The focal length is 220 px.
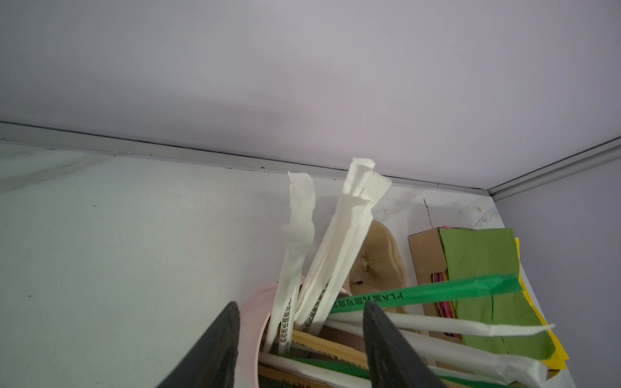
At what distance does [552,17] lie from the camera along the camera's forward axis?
7.98 inches

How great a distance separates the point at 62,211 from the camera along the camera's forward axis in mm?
218

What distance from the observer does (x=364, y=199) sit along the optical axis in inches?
4.30

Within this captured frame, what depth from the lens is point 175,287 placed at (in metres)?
0.232

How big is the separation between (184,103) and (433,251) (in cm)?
39.8

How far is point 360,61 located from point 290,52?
2.87 inches

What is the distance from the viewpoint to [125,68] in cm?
20.4

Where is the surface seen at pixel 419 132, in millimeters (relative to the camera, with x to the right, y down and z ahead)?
(180, -85, 343)

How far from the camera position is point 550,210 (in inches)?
20.74

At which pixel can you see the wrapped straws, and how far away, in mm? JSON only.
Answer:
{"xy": [339, 242], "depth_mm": 123}

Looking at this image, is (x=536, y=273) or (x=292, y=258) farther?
(x=536, y=273)

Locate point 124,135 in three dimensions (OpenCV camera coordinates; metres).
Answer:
(-0.231, -0.066, 0.280)

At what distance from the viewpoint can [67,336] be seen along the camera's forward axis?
0.188 metres

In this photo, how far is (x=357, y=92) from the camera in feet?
0.849

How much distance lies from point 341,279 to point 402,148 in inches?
11.94

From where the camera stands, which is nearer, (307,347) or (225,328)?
(225,328)

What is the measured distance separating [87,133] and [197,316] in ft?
0.818

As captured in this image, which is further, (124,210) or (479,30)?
(124,210)
